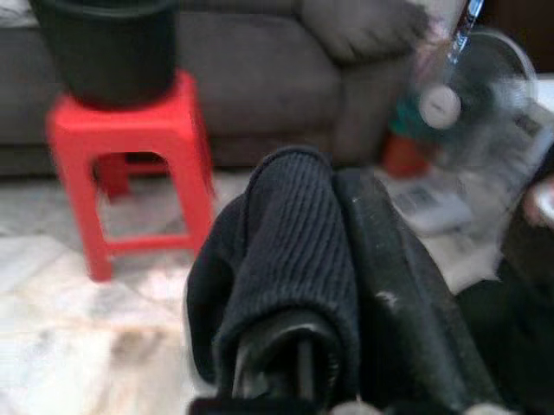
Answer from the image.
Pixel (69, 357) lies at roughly 79cm from the camera.
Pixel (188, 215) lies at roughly 83cm from the camera.
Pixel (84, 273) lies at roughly 94cm from the camera.
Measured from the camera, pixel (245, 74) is 94cm away.
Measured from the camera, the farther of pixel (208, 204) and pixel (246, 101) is pixel (246, 101).
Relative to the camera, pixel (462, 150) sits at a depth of 95cm.
